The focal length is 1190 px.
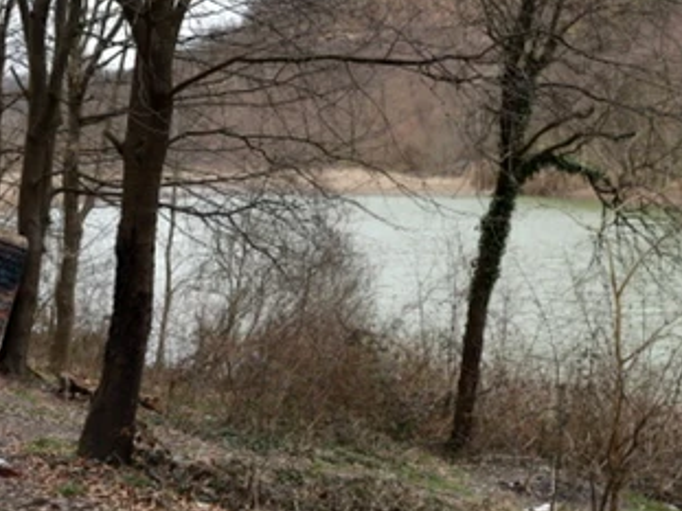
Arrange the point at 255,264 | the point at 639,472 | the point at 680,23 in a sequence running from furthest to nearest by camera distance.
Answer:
1. the point at 255,264
2. the point at 680,23
3. the point at 639,472

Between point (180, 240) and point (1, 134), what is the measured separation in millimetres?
7556

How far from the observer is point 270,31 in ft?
34.2

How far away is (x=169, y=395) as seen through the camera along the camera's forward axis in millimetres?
16910

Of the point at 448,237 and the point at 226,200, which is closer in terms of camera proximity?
the point at 226,200

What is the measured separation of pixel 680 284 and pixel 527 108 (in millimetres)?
10023

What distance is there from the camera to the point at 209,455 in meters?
12.3

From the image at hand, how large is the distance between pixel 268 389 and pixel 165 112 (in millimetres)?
8217

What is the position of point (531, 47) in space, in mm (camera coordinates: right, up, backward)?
(2017, 2233, -12952)

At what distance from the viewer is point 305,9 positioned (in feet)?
31.7

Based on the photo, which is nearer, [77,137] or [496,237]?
[496,237]

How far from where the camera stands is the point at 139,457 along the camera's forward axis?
31.1 ft

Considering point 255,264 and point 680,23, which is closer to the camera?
point 680,23

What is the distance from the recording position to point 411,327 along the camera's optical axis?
813 inches

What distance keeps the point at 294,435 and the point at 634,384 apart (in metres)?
5.30

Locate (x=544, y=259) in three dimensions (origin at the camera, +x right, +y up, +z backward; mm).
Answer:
(4247, -72, -25852)

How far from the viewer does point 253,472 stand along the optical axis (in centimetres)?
990

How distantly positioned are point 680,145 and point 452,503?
14.6ft

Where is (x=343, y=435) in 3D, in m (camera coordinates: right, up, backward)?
(0.01, -2.32, -15.59)

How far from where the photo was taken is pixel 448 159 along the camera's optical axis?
575 inches

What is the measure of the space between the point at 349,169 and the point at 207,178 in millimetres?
3230

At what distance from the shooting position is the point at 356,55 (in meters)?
9.21

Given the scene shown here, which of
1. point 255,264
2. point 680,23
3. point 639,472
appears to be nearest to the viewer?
point 639,472
